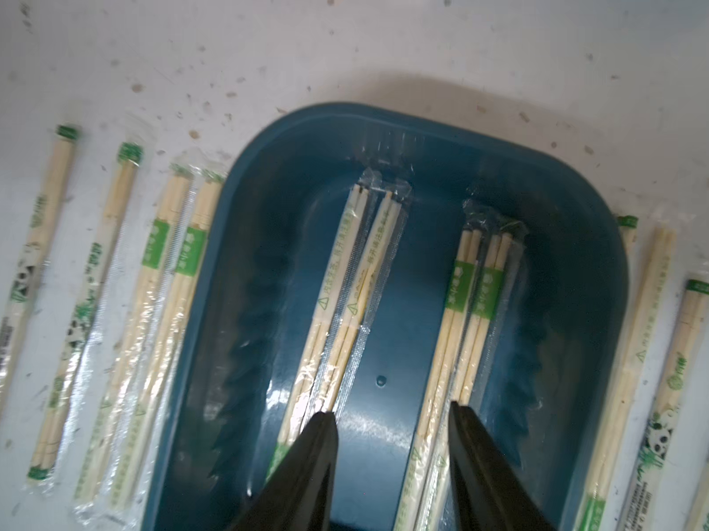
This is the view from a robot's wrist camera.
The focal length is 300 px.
### 14 cm forward along the gripper axis — would that still leave it short of the paired disposable chopsticks at (x=350, y=299)?
No

### The paired disposable chopsticks at (x=350, y=299) on the left side of the tool?
Yes

